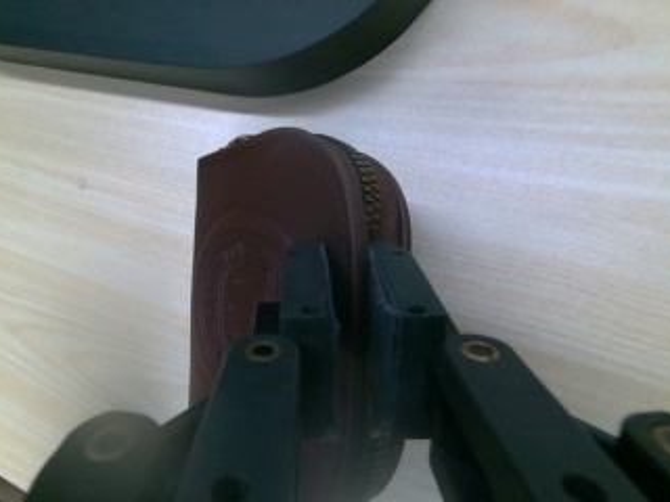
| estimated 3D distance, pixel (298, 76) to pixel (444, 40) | 2.1 inches. |
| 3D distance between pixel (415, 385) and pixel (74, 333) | 7.3 inches. |
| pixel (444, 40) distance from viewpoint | 6.5 inches. |
